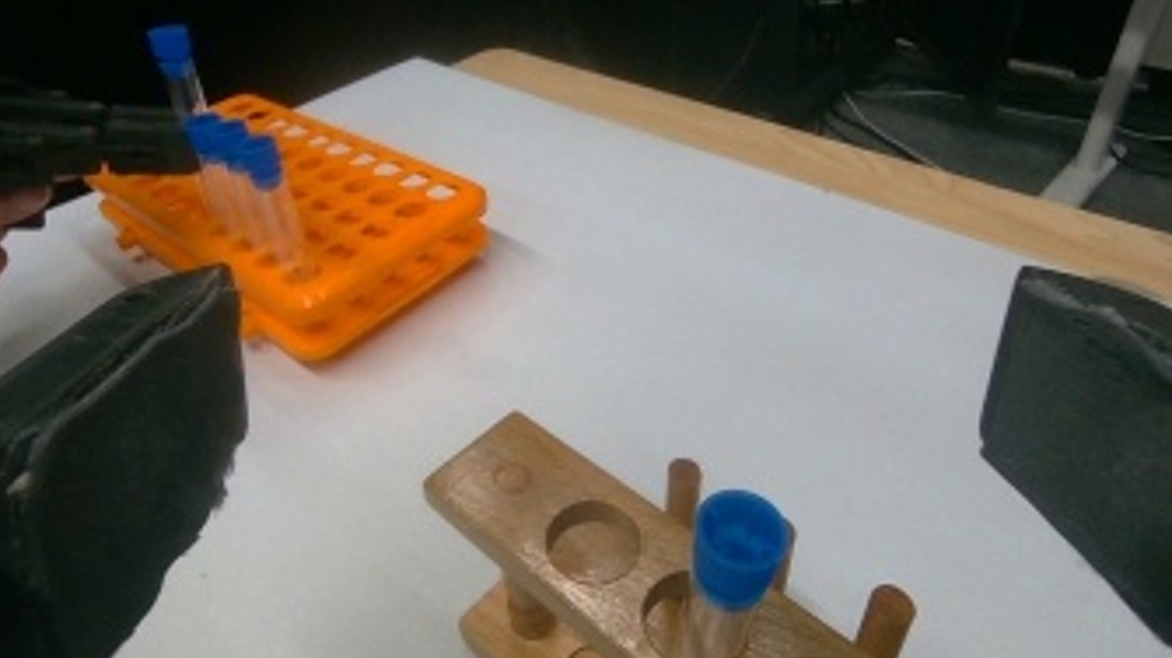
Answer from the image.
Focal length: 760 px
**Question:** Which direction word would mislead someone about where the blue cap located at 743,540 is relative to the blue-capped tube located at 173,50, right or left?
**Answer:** left

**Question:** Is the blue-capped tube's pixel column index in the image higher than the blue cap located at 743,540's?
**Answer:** no

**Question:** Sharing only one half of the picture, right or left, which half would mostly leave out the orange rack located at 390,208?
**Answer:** right

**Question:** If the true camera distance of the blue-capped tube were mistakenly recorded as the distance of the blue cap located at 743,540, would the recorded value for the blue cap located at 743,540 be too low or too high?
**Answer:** too high

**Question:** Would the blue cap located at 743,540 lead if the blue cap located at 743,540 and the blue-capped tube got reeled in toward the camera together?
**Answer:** yes

